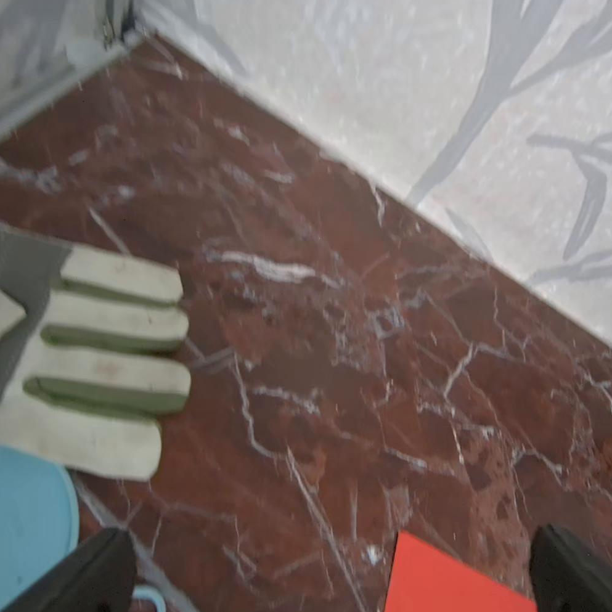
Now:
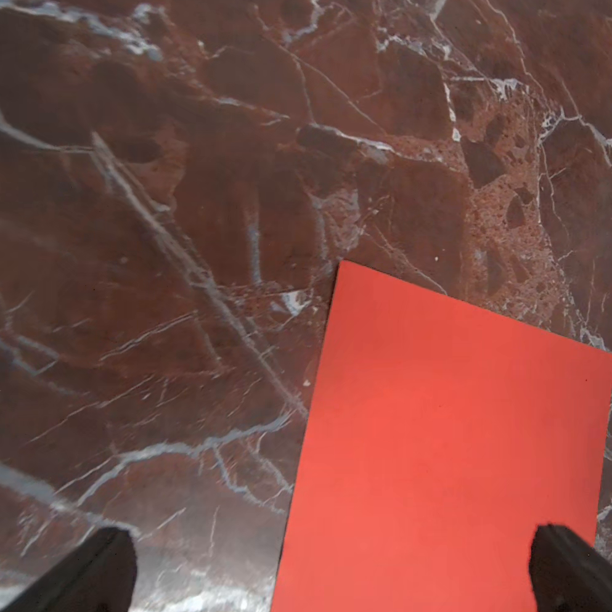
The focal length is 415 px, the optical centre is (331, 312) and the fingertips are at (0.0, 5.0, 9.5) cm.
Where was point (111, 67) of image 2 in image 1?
[299, 418]
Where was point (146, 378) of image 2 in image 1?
[294, 592]
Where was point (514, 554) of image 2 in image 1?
out of view
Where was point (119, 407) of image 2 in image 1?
[280, 609]
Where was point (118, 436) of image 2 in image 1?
out of view
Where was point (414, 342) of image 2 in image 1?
[443, 594]
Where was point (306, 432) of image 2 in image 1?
out of view
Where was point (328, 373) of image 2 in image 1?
[391, 609]
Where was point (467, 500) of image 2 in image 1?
out of view
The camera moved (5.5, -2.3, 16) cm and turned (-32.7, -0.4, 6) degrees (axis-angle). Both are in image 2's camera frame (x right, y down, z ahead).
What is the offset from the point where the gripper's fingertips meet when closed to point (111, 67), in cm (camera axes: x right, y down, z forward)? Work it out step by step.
Same point in image 1: (299, 418)
Lens distortion: small
With the camera's turn undone = (299, 418) rotated by (32.7, 0.4, -6) degrees = (300, 177)
Parallax in x = 300 − 111 = 189 px
Pixels from centre = 300 − 331 = -31 px
Depth = (focal length × move right − pixels from centre × move ahead) / parallax = (415 × 5.5 − (-31) × 16) / 189 = (2282.5 − (-496)) / 189 = 2778.5 / 189 = 14.7 cm
Right of the camera ≈ -7.8 cm
Down from the camera ≈ -8.1 cm
From the fingertips = (right, down, depth) − fingertips = (-7.8, -8.1, 14.7) − (0.0, 5.0, 9.5) = (-7.8, -13.1, 5.2) cm
Between the fingers? no
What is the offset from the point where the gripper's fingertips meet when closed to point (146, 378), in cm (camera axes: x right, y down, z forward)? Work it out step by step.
Same point in image 1: (294, 592)
Lens distortion: small
With the camera's turn undone = (294, 592) rotated by (32.7, 0.4, -6) degrees = (316, 323)
Parallax in x = 316 − 146 = 170 px
Pixels from centre = 316 − 331 = -15 px
Depth = (focal length × move right − pixels from centre × move ahead) / parallax = (415 × 5.5 − (-15) × 16) / 170 = (2282.5 − (-240)) / 170 = 2522.5 / 170 = 14.8 cm
Right of the camera ≈ -6.6 cm
Down from the camera ≈ 2.2 cm
From the fingertips = (right, down, depth) − fingertips = (-6.6, 2.2, 14.8) − (0.0, 5.0, 9.5) = (-6.6, -2.8, 5.3) cm
Between the fingers? no
